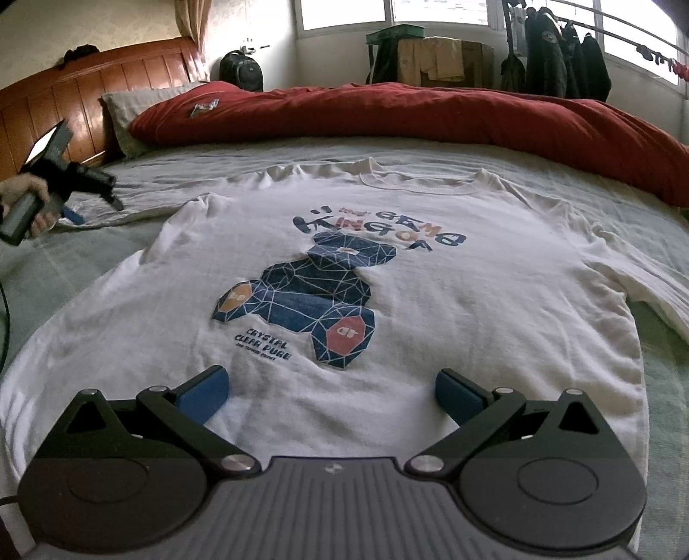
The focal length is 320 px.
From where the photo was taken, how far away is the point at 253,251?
9.62 inches

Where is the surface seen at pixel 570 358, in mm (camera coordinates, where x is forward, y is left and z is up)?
(136, -129, -35)

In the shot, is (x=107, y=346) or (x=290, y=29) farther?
(x=290, y=29)

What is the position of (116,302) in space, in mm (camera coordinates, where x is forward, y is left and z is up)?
(213, 173, -6)

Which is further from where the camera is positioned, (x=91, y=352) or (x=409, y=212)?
(x=409, y=212)

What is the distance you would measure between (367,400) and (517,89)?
6.110ft

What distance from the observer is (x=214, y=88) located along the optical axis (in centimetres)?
107.5

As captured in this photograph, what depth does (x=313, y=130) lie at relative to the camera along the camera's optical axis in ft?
2.124

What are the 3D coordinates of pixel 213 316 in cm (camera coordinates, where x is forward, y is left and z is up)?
(18.7, 7.4, -1.4)

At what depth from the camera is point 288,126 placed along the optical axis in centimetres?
66.6

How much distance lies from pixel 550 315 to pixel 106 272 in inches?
14.66

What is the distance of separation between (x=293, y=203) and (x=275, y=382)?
0.219 m

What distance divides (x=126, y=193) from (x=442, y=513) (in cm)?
65.8

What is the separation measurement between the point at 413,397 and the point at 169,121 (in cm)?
114.1

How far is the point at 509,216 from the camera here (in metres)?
0.266

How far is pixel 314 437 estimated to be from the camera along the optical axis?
0.402 feet

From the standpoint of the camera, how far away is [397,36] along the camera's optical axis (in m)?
1.287

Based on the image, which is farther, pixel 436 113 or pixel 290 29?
pixel 290 29

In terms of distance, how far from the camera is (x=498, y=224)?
0.252 meters

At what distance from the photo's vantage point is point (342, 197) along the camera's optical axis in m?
0.318

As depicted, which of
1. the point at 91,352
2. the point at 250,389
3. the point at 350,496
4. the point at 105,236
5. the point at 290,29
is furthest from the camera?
the point at 290,29

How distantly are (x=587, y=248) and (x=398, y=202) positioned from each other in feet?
0.614

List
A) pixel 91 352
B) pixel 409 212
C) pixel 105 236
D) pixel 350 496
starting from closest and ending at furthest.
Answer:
pixel 350 496, pixel 91 352, pixel 409 212, pixel 105 236
